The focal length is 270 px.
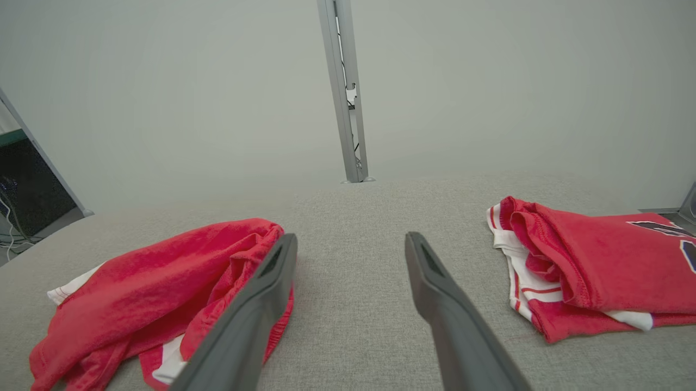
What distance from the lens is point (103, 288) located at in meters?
0.282

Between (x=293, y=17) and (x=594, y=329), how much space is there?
735 mm

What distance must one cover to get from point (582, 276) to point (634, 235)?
9.1cm

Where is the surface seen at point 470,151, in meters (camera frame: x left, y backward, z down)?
(-0.336, -0.730, -0.183)

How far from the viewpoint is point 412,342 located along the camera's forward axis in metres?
0.222

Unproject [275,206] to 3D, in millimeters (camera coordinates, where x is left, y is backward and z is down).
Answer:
(120, -451, -20)

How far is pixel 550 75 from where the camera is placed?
608 millimetres

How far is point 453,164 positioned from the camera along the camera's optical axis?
2.474 feet

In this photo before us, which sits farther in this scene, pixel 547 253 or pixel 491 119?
pixel 491 119

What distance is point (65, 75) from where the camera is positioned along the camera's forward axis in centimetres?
69.0

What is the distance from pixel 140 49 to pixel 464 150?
2.863 ft

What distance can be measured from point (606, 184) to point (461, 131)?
0.456 metres

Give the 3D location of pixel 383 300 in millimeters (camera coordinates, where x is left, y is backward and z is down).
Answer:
(-35, -258, 79)

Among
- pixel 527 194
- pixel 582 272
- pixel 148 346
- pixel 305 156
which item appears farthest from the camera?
pixel 305 156

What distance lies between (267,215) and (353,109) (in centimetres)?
42.0

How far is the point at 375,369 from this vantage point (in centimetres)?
21.0

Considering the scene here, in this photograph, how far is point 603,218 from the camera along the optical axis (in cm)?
27.3

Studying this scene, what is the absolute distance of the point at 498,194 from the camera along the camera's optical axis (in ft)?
1.311

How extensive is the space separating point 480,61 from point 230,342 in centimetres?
75.2

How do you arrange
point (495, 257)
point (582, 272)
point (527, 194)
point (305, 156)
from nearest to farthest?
point (582, 272) → point (495, 257) → point (527, 194) → point (305, 156)

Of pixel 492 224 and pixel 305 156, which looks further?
pixel 305 156

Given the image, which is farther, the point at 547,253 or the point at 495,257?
the point at 495,257

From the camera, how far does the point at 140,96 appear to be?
2.343 ft
